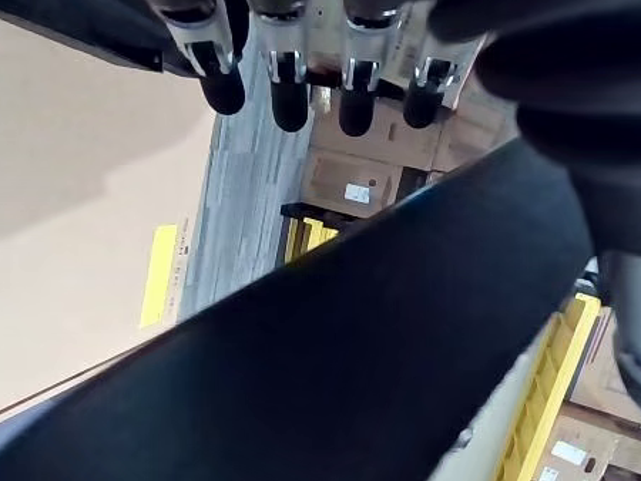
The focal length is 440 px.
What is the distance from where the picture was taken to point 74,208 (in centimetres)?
35.1

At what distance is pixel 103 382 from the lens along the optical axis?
0.087 meters

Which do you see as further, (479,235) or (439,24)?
(479,235)

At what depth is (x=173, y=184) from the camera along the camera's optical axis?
0.454 m

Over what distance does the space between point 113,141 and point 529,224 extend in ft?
1.135

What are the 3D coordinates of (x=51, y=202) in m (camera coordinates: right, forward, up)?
(-0.194, 0.332, 0.027)

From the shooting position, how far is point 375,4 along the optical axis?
92 millimetres

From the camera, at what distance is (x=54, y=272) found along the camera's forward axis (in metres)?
0.350

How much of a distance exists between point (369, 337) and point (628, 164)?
0.060 m

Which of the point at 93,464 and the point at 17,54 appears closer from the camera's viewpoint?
the point at 93,464

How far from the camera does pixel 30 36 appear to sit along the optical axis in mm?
286

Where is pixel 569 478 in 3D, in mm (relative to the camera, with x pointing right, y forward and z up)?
(675, 1171, -648)

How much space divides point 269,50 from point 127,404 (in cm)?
9.7

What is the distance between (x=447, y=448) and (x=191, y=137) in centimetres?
42.8

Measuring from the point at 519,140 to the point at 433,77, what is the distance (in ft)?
0.109

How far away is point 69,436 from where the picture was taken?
73 millimetres

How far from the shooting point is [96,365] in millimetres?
417

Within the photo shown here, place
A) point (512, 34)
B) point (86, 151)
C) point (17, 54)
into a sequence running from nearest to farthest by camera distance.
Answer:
point (512, 34) → point (17, 54) → point (86, 151)

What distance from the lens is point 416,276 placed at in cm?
11.0

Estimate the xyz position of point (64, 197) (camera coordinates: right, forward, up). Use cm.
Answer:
(-19.0, 34.1, 3.2)

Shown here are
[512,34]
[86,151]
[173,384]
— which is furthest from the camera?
[86,151]

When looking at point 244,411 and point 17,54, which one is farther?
point 17,54
